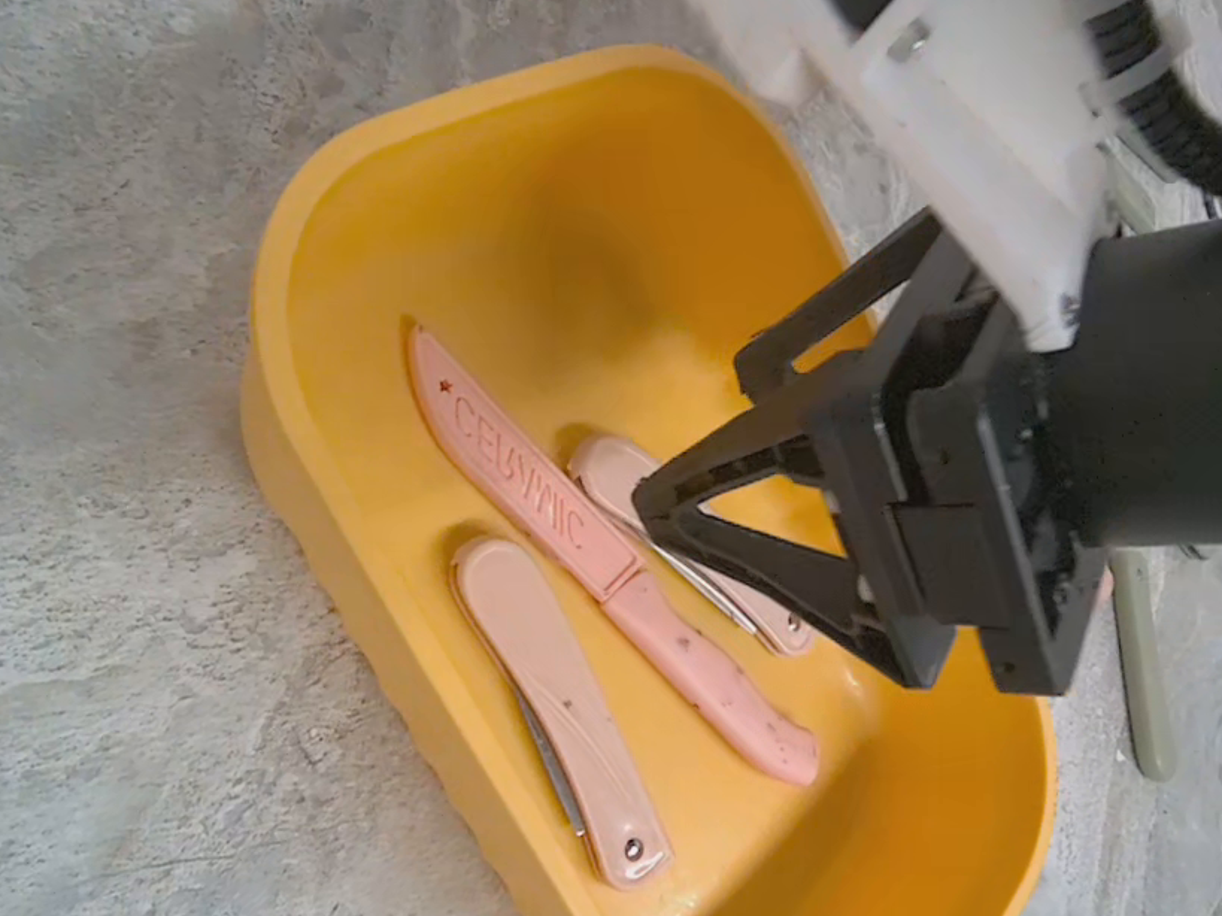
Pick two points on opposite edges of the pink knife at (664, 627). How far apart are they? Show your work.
True size ≈ 16.5 cm
Endpoints: (409, 364), (812, 779)
Size in pixels = √((812 - 409)² + (779 - 364)²) = 578 px
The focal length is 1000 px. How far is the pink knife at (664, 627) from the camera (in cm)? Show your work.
Distance = focal length · true size / size in pixels = 1000 · 16.5 / 578 = 28.5 cm
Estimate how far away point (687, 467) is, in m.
0.230
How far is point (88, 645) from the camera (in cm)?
20.9
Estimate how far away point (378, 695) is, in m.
0.245
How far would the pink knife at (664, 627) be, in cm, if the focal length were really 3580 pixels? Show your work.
Distance = focal length · true size / size in pixels = 3580 · 16.5 / 578 = 102.2 cm
